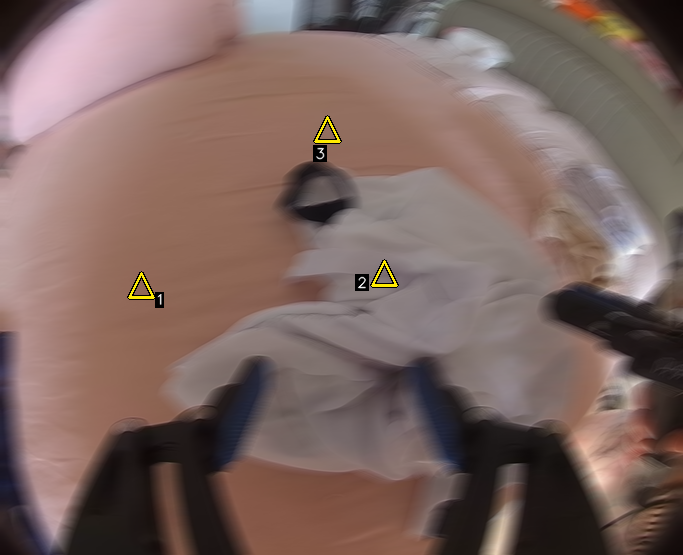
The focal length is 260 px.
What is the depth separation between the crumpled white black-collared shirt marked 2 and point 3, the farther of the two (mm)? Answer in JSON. {"estimate_mm": 139}
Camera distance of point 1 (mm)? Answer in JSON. {"estimate_mm": 177}
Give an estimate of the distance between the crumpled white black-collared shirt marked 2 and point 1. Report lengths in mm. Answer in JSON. {"estimate_mm": 195}
